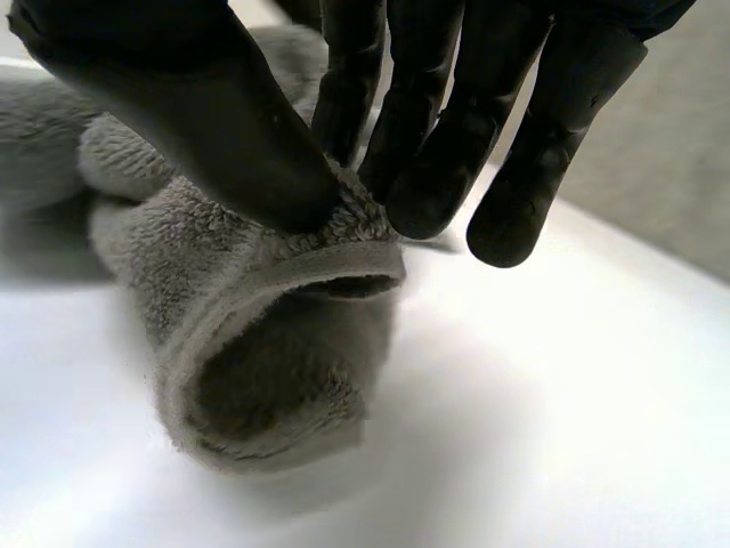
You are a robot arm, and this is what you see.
The spot at pixel x=610, y=103 — depth?
=> Roughly 60.7 centimetres.
is the spot at pixel x=629, y=114 further away than 32 centimetres from cam
Answer yes or no.
=> yes
How distant is the spot at pixel x=570, y=207 from the spot at pixel x=610, y=103?
=> Estimated: 14.7 centimetres.
